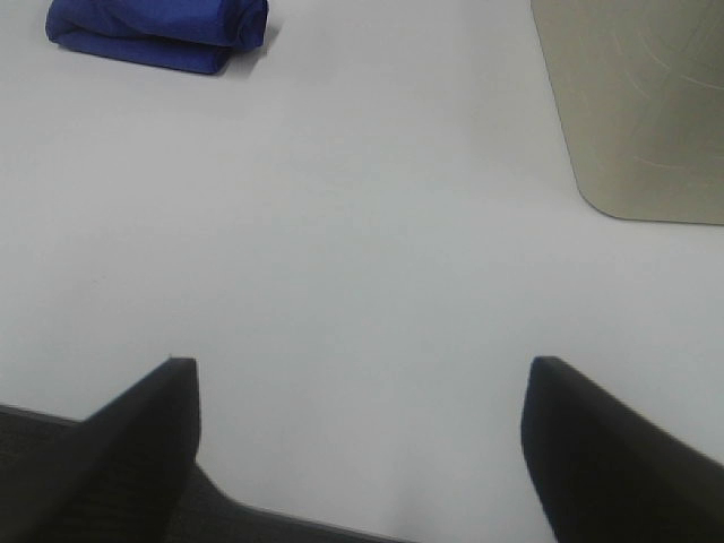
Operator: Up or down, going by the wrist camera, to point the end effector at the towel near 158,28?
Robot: Up from the camera's view.
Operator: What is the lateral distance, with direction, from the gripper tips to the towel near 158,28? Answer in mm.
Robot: From here, 148 millimeters to the left.
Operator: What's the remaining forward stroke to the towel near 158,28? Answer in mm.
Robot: 372 millimeters from the fingertips.
